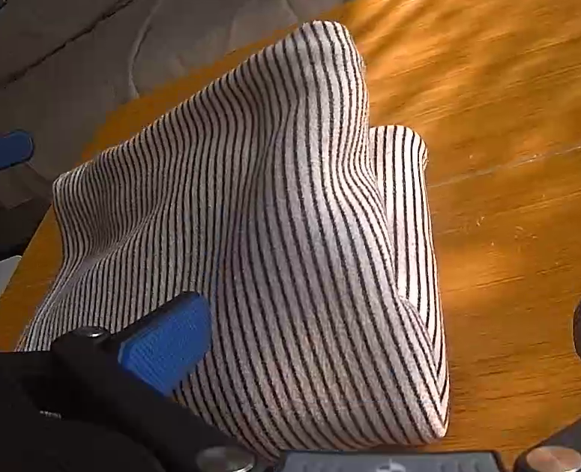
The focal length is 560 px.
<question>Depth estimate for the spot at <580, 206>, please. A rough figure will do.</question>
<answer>~8in.</answer>
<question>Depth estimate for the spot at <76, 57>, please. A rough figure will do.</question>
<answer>~60in.</answer>
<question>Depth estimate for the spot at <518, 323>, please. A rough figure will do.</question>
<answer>~8in.</answer>
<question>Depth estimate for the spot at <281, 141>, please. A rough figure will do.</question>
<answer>~6in.</answer>
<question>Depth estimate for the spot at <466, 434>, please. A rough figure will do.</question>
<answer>~7in.</answer>
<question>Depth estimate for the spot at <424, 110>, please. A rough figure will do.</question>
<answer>~12in.</answer>
